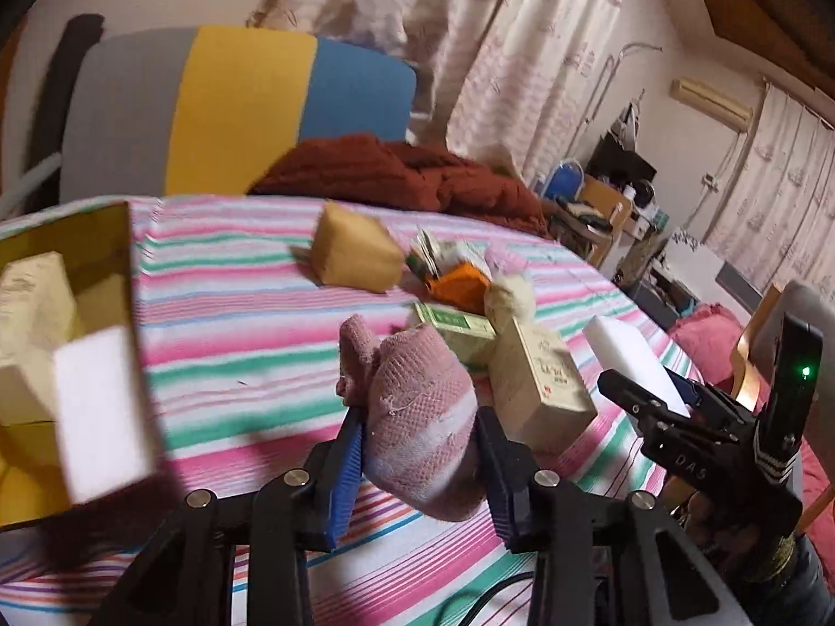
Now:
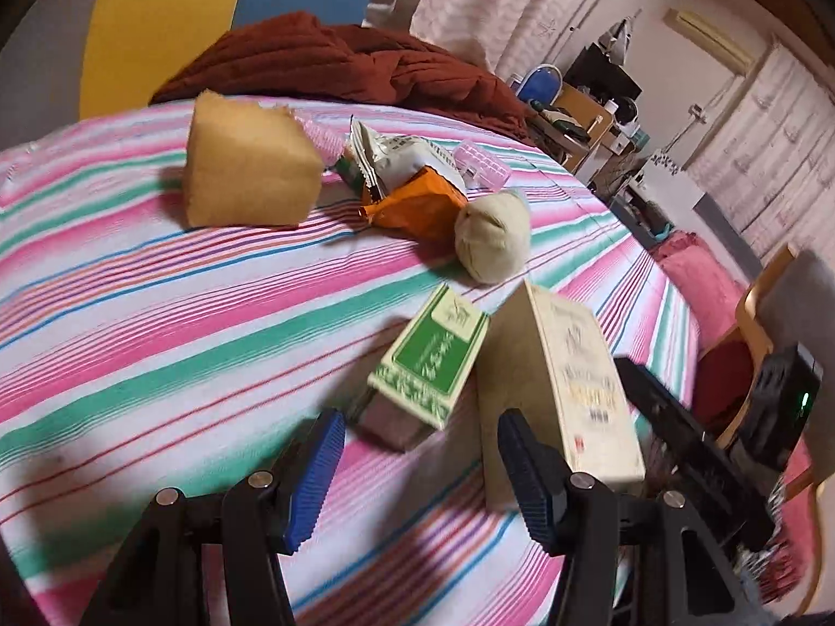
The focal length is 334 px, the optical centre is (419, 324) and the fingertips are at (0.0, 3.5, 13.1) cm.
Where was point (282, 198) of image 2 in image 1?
[378, 275]
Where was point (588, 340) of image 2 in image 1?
[553, 347]
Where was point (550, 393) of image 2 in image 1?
[529, 372]
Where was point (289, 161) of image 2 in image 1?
[384, 252]
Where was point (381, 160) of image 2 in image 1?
[438, 255]
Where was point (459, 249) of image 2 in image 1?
[487, 313]
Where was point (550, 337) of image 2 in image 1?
[528, 344]
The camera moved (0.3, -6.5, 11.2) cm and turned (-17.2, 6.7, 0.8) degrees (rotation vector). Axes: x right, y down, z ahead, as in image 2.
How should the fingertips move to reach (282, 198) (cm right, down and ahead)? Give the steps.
In image 1: (378, 275)
Lens distortion: too large to triangulate
Depth by eye ≈ 16.4 cm
Right of the camera ≈ -7.6 cm
Down from the camera ≈ -6.9 cm
Offset = (right, down, depth) - fingertips = (-7.6, -6.9, 16.4) - (0.0, 3.5, 13.1) = (-7.6, -10.4, 3.3) cm
Is that point where the fingertips would close? no
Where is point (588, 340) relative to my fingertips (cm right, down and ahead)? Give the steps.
In image 1: (553, 347)
Lens distortion: small
With the camera's turn undone = (553, 347) rotated by (17.2, -6.7, -0.8) degrees = (512, 245)
Disparity in y = 245 - 340 = -95 px
Pixels from centre = 245 - 324 = -79 px
Depth = (focal length × move down - pixels from centre × move ahead) / disparity = (334 × (-6.5) - (-79) × 11.2) / (-95) = (-2171 - (-884.8)) / (-95) = -1286.2 / (-95) = 13.5 cm
Right of the camera ≈ 7.5 cm
Down from the camera ≈ 0.7 cm
Offset = (right, down, depth) - fingertips = (7.5, 0.7, 13.5) - (0.0, 3.5, 13.1) = (7.5, -2.8, 0.4) cm
Is that point where the fingertips would close? no
